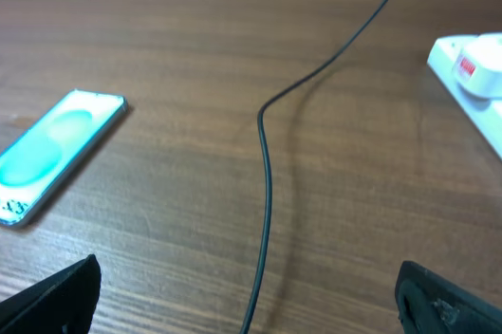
Question: Is the phone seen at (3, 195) less than 14 cm from the gripper's fingertips? Answer yes or no.
Answer: No

